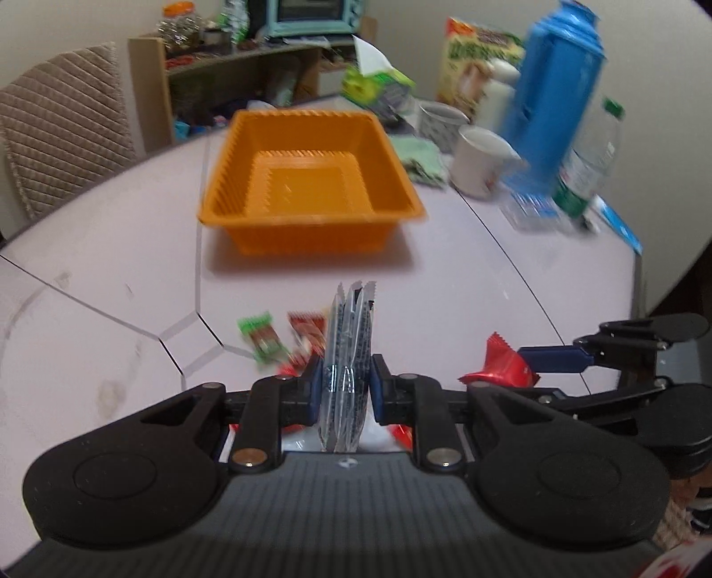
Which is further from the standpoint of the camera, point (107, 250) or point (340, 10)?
point (340, 10)

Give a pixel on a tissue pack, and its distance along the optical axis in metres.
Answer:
[379,83], 0.578 metres

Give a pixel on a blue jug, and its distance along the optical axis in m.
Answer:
(555,102), 0.376 m

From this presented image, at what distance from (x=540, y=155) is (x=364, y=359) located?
49.0 centimetres

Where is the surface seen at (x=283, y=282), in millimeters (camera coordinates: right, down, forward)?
(-63, 2, 325)

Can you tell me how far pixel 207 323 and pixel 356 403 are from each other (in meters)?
0.199

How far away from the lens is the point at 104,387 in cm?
22.6

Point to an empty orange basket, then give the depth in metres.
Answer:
[311,217], 0.291 metres

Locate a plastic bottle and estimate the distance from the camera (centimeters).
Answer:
[587,164], 35.3 centimeters

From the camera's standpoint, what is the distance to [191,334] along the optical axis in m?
0.275

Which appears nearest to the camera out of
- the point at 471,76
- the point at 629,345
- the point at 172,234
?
the point at 629,345

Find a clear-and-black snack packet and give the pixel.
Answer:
[349, 339]

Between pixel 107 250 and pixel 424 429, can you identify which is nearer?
pixel 424 429

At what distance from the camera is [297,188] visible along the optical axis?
1.402 feet

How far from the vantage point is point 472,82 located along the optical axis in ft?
1.832

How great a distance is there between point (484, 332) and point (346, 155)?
339mm

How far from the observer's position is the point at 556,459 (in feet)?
0.167

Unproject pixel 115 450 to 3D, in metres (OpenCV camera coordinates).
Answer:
(-0.050, 0.037, 0.052)

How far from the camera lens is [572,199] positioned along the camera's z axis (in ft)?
1.314

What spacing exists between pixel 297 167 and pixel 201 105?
3.324 feet

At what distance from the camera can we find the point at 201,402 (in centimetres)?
8.3

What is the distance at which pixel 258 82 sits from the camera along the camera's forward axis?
1.256 metres
